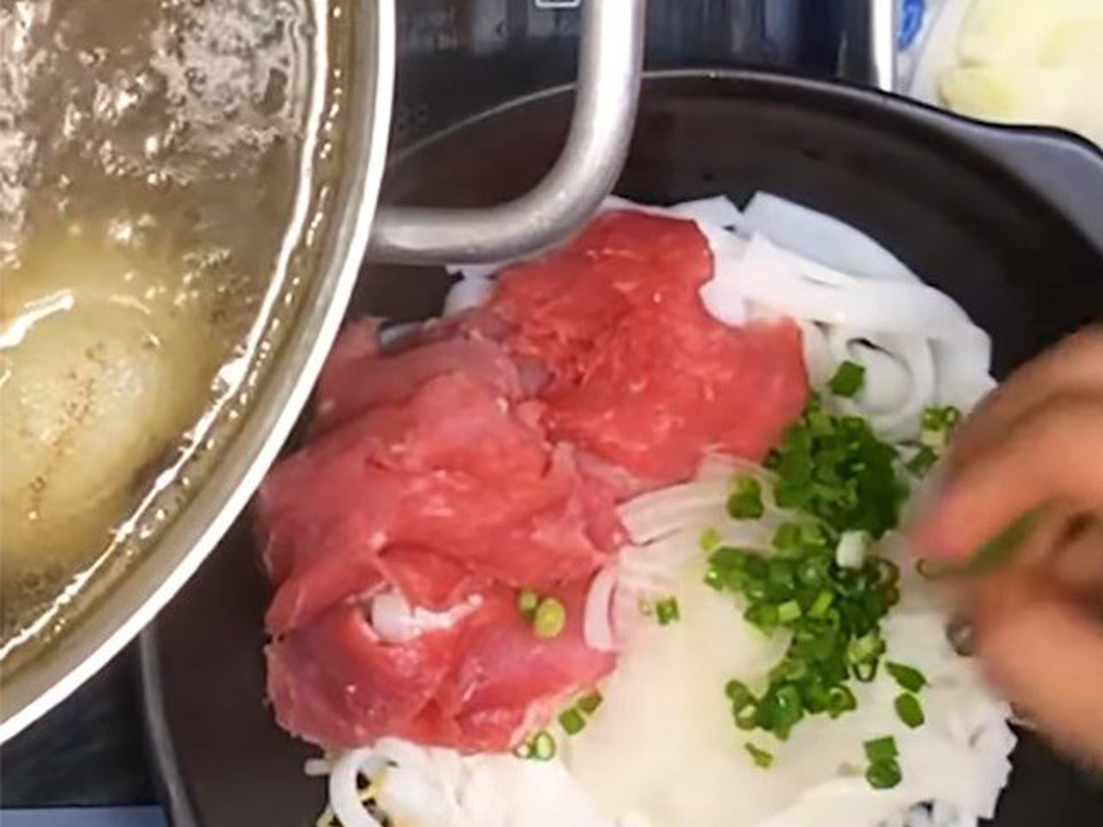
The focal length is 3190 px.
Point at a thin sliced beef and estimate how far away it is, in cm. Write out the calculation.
Position in the image: (499, 481)
Edge pixels: (278, 713), (709, 255)
Size in pixels = sqrt((709 - 278)**2 + (713 - 255)**2) = 629 px
True size ~ 11.9 cm
Depth = focal length * true size / size in pixels = 3190 * 11.9 / 629 = 60.4 cm
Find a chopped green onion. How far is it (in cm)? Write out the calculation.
Position in the image: (814, 574)
Edge pixels: (783, 738), (841, 416)
Size in pixels = sqrt((841 - 783)**2 + (738 - 416)**2) = 327 px
True size ~ 6.3 cm
Depth = focal length * true size / size in pixels = 3190 * 6.3 / 327 = 61.5 cm
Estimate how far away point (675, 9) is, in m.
0.637
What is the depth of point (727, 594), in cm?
61.8
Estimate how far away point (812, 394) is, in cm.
63.0
